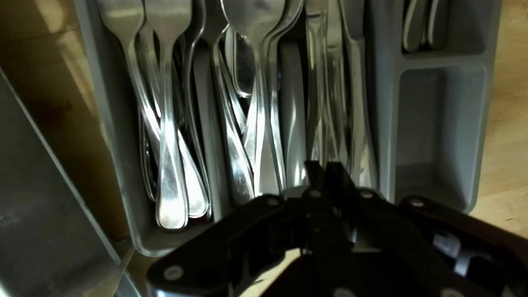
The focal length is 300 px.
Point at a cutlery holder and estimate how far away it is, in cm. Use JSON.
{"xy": [430, 86], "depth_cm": 24.0}
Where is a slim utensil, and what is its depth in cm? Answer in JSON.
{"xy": [167, 13], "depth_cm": 16.9}
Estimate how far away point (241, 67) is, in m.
0.203
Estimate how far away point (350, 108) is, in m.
0.212
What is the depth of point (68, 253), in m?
0.166
